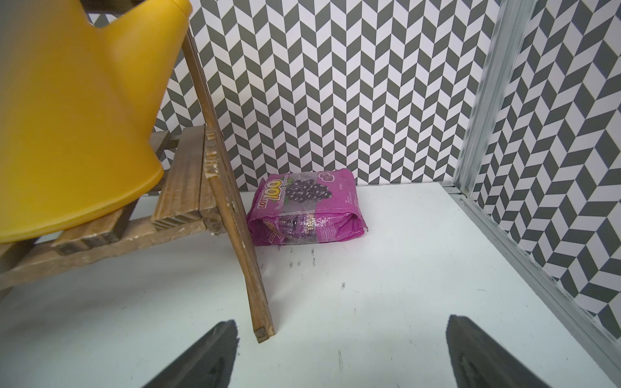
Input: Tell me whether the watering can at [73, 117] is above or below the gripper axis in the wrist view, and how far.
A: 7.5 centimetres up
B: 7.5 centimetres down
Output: A
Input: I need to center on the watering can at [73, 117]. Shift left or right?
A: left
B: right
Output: A
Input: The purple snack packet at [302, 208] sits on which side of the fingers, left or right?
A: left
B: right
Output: A
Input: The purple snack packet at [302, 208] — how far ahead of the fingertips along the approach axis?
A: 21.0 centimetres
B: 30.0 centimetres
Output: A
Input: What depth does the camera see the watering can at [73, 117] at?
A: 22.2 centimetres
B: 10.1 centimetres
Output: B
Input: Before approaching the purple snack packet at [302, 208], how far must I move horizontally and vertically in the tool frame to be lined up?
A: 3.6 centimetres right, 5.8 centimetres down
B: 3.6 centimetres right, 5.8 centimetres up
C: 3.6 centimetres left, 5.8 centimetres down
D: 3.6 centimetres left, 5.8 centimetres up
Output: C
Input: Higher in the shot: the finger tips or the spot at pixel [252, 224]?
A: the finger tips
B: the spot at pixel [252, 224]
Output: B
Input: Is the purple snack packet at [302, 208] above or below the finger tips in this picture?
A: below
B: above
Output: B
